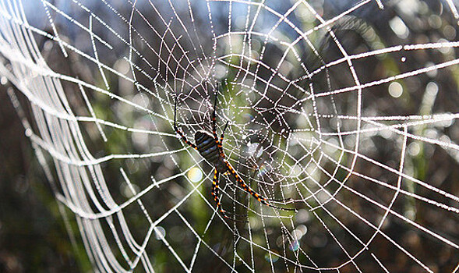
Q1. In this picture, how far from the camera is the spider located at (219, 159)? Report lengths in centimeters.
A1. 29.1 cm

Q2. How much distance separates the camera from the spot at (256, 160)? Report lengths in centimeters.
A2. 31.4 cm

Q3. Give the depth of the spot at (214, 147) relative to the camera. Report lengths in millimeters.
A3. 286 mm

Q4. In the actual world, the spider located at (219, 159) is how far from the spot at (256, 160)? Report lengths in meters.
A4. 0.028 m

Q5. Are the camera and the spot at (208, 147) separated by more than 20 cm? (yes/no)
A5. Yes

